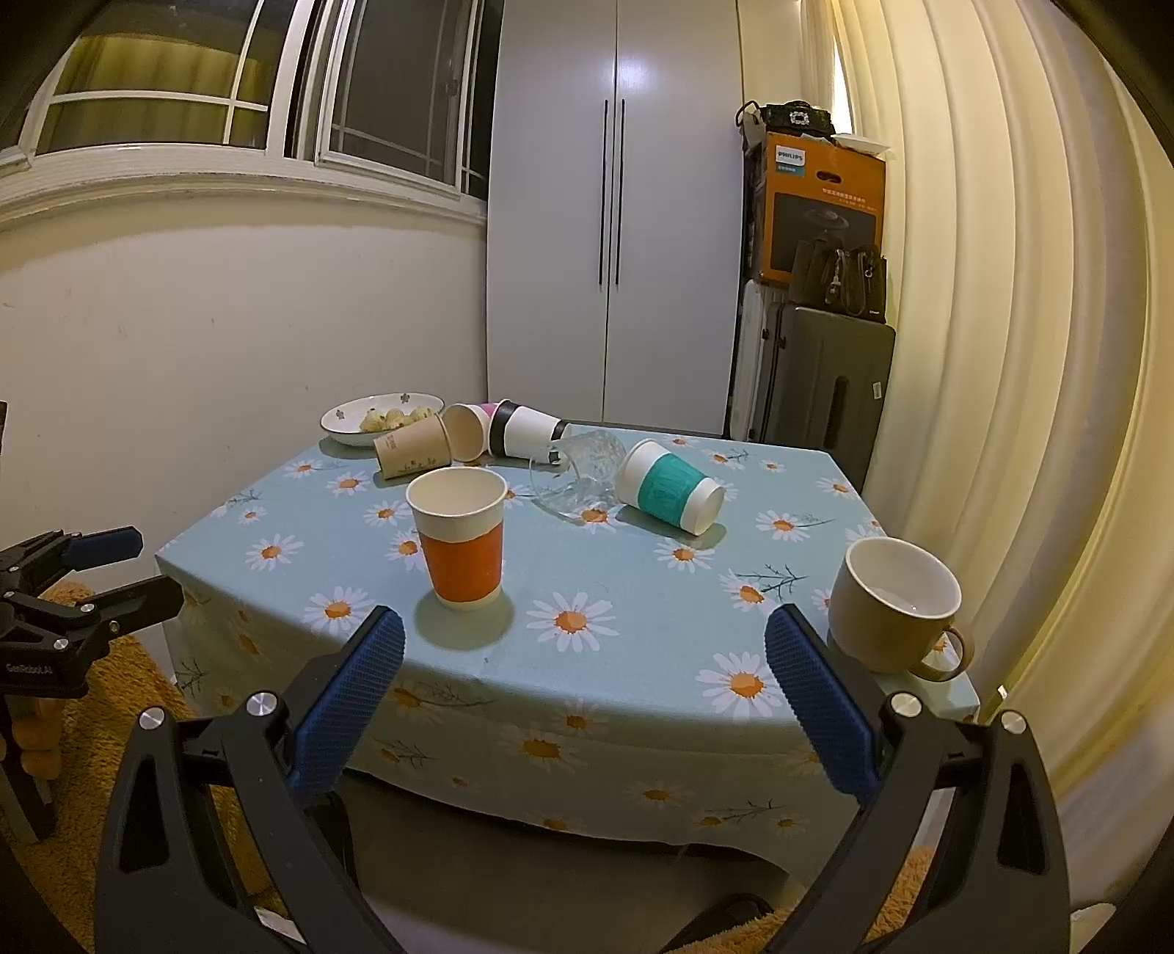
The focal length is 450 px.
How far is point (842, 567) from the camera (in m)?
0.278
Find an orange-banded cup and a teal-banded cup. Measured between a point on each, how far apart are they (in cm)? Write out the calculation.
Orange-banded cup: at (461, 547), depth ~ 29.2 cm
Teal-banded cup: at (670, 496), depth ~ 41.5 cm
Gap in the image plane ~ 16.6 cm
Depth gap = 41.5 - 29.2 = 12.3 cm
Total distance = sqrt(gap in the image plane**2 + depth gap**2) = sqrt(16.6**2 + 12.3**2) = 20.7 cm
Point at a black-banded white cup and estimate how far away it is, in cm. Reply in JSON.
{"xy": [525, 432], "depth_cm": 54.7}
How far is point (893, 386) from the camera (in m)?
1.063
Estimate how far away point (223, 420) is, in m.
0.650
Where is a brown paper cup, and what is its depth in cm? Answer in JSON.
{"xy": [412, 456], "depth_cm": 50.6}
